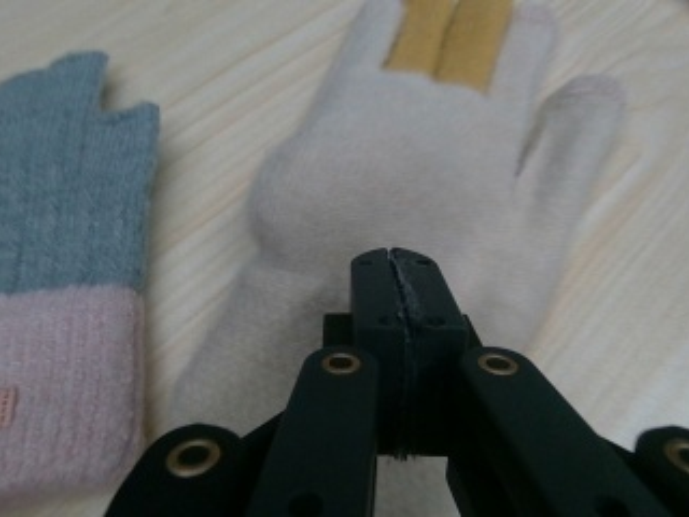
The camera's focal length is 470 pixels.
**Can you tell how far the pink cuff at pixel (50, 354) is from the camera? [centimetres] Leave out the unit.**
12.5

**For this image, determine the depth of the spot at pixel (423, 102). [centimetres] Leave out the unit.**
16.8

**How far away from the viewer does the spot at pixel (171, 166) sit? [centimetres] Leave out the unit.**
16.9

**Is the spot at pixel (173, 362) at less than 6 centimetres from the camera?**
No

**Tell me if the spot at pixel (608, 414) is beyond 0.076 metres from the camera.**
Yes

